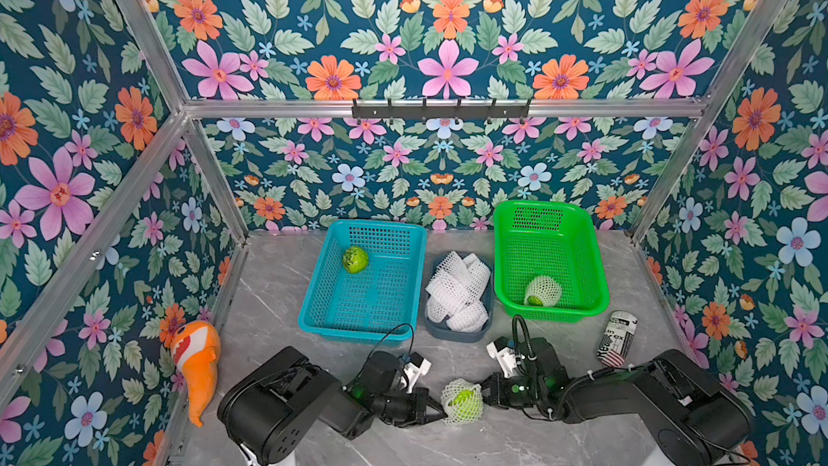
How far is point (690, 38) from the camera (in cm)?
85.0
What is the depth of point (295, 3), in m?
0.783
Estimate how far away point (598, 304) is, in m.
0.974
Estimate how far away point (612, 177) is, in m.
1.120
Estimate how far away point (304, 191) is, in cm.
114.5
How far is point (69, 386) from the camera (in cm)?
67.6
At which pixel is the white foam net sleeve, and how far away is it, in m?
(550, 291), 0.999 m
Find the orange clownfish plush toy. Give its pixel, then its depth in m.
(196, 347), 0.904 m
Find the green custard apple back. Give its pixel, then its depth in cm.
(356, 261), 108.7 cm
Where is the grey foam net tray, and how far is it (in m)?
(487, 298), 1.053 m
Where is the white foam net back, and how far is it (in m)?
(455, 289), 1.028 m
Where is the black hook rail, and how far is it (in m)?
(390, 111), 0.945 m
